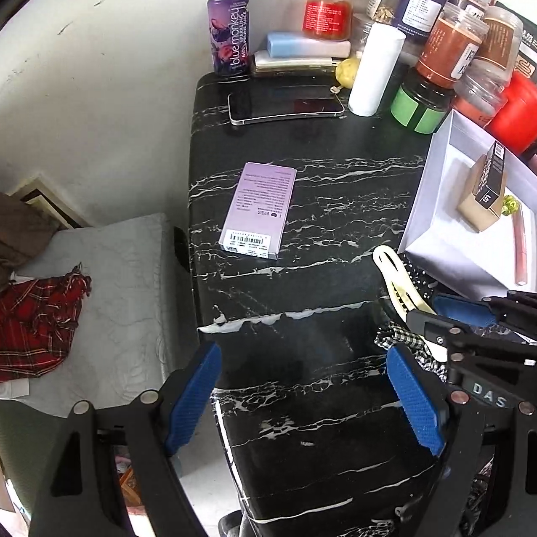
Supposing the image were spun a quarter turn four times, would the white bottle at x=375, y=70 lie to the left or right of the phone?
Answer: Right
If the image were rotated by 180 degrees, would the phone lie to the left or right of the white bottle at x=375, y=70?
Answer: Right
